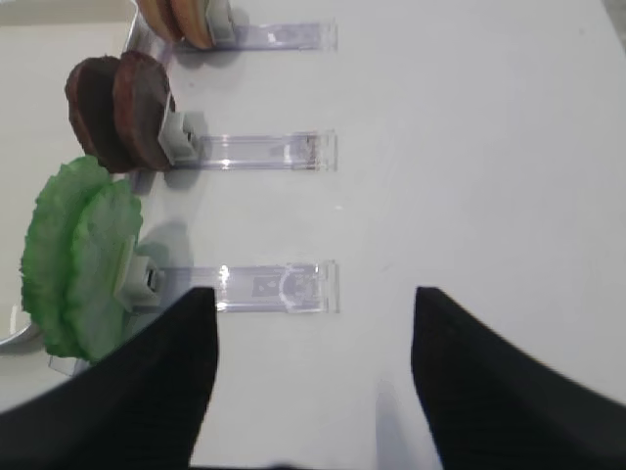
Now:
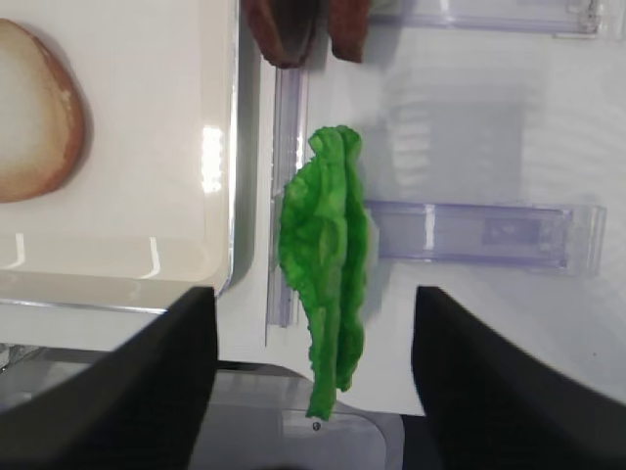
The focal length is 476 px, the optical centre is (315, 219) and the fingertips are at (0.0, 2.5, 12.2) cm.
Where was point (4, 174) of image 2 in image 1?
out of view
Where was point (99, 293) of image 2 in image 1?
out of view
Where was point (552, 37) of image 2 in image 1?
[292, 171]
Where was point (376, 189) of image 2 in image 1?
[174, 261]
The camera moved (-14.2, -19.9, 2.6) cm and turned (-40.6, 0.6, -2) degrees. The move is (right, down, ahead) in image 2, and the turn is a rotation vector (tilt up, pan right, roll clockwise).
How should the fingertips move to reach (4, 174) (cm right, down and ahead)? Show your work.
Same point in image 1: out of view, so can't triangulate
Estimated depth ≈ 25.6 cm
Right of the camera = (x − centre x) × depth ÷ focal length = (4 − 315) × 25.6 ÷ 476 = -16.7 cm
Down from the camera = (y − centre y) × depth ÷ focal length = (174 − 219) × 25.6 ÷ 476 = -2.4 cm
Offset = (right, down, depth) − fingertips = (-16.7, -2.4, 25.6) − (0.0, 2.5, 12.2) = (-16.7, -4.9, 13.4) cm
Is that point where the fingertips would close? no
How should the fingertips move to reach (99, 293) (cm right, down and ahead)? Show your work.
Same point in image 1: out of view, so can't triangulate
Estimated depth ≈ 27.3 cm
Right of the camera = (x − centre x) × depth ÷ focal length = (99 − 315) × 27.3 ÷ 476 = -12.4 cm
Down from the camera = (y − centre y) × depth ÷ focal length = (293 − 219) × 27.3 ÷ 476 = 4.2 cm
Offset = (right, down, depth) − fingertips = (-12.4, 4.2, 27.3) − (0.0, 2.5, 12.2) = (-12.4, 1.7, 15.1) cm
Is that point where the fingertips would close? no
